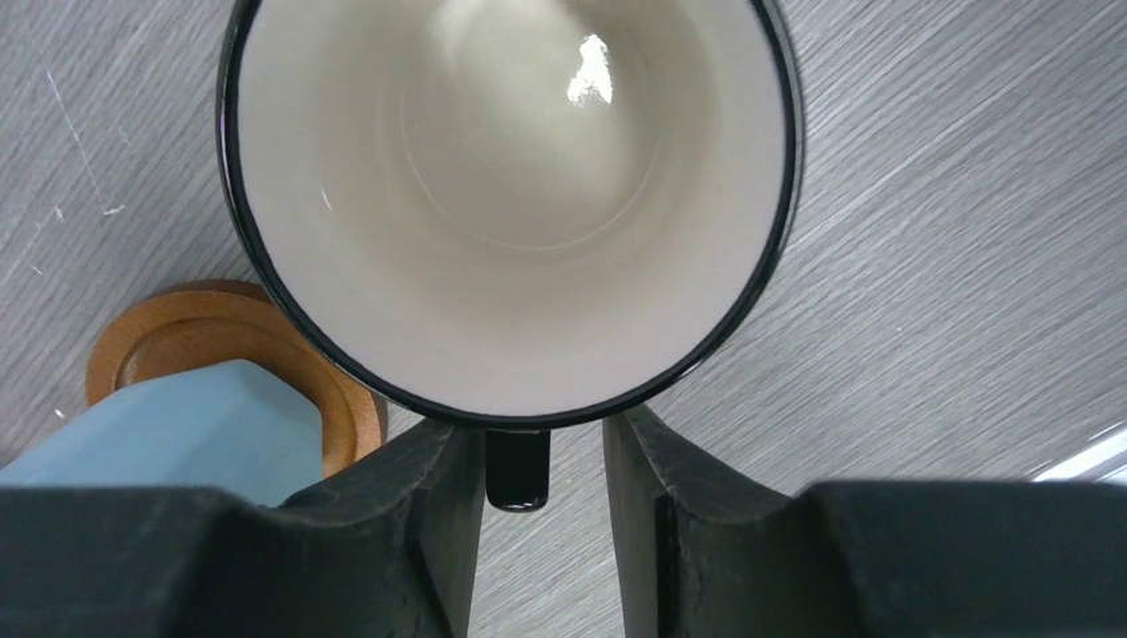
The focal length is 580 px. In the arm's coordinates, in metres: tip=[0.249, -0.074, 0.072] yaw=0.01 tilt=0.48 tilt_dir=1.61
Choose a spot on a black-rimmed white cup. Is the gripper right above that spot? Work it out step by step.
Black-rimmed white cup: pixel (513, 174)
Spot straight below the gripper: (545, 395)
Gap right in the picture ~ -0.009 m
Gap up in the picture ~ 0.050 m
Picture right, in the arm's axes = (cos(yaw), sin(yaw)) = (cos(0.01), sin(0.01)) = (1.000, 0.010)
Picture up, in the arm's axes = (-sin(yaw), cos(yaw)) = (-0.010, 1.000)
Move = gap right * picture right + gap up * picture up = -0.009 * (1.000, 0.010) + 0.050 * (-0.010, 1.000) = (-0.009, 0.050) m
Target = tip + move = (0.249, -0.074) + (-0.009, 0.050) = (0.240, -0.024) m
Length of the move = sqrt((-0.009)**2 + 0.050**2) = 0.051 m
Lined up (within 0.02 m)? 0.051 >= 0.02, so no
